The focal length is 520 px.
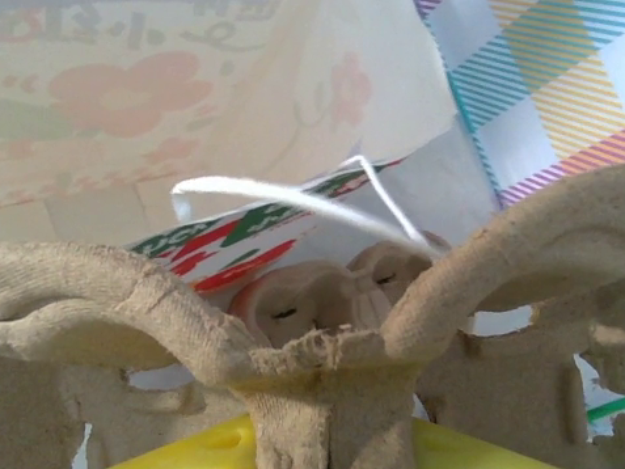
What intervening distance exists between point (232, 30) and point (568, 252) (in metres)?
0.512

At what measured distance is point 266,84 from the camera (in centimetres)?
53.0

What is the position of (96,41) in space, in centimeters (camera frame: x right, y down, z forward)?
(-18.9, -16.9, 45.7)

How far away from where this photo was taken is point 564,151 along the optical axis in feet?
1.931

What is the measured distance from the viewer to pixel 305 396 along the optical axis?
0.066m

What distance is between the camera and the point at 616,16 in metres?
0.517

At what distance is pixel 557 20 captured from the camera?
0.567 m

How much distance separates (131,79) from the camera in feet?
1.510

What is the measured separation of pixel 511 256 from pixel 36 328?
7.0 cm

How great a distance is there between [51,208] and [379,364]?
39.2 centimetres

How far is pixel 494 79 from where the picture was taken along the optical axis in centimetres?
64.5

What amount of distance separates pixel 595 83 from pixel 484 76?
0.474ft

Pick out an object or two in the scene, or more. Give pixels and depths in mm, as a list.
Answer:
- moulded cardboard cup tray (543, 246): 71 mm

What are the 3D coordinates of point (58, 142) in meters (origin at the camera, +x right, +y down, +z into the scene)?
(-0.201, -0.073, 0.413)

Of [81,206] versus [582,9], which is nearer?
[81,206]

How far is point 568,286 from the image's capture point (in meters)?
0.090

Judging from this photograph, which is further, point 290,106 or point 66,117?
point 290,106

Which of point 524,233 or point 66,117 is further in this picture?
point 66,117
